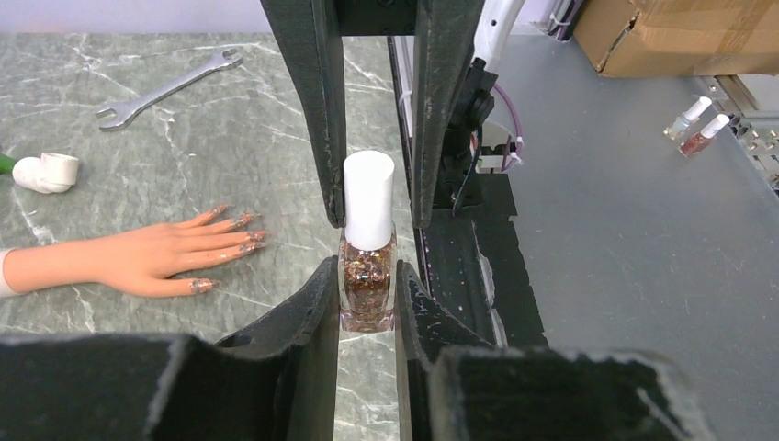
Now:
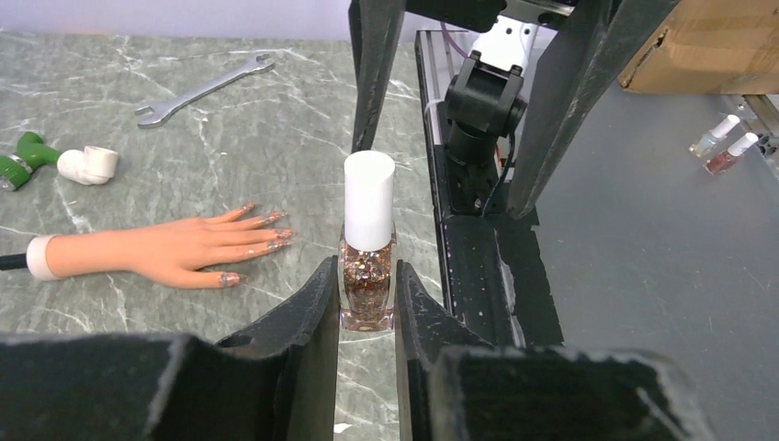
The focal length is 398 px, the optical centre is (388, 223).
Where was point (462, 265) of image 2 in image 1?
[440, 259]
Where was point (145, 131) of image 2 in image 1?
[108, 134]
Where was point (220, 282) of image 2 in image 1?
[192, 289]
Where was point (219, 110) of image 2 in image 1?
[185, 110]
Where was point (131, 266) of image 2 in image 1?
[98, 277]
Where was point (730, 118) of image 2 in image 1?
[702, 100]
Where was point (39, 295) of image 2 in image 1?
[0, 312]
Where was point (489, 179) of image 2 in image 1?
[465, 170]
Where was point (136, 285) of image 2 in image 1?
[104, 296]
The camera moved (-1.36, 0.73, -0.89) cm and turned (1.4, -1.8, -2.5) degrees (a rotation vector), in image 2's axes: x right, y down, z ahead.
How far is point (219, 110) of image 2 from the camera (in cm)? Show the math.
In image 1: (185, 110)
Lens distortion: small
With the camera's turn undone = (185, 110) rotated by (-1.4, 1.8, 2.5) degrees = (207, 114)
Parallax in x = 207 − 219 = -12 px
Pixels from centre = 207 − 388 = -181 px
Depth = (focal length × move right − pixels from centre × move ahead) ÷ parallax = (398 × (-1.36) − (-181) × (-0.89)) ÷ (-12) = (-541.28 − 161.09) ÷ (-12) = -702.37 ÷ (-12) = 58.5 cm
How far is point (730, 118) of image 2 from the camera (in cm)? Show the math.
In image 1: (702, 100)
Lens distortion: small
With the camera's turn undone = (702, 100) rotated by (-1.4, 1.8, 2.5) degrees = (726, 122)
Parallax in x = 726 − 730 = -4 px, too small to triangulate
Depth by eye ≈ 54.6 cm
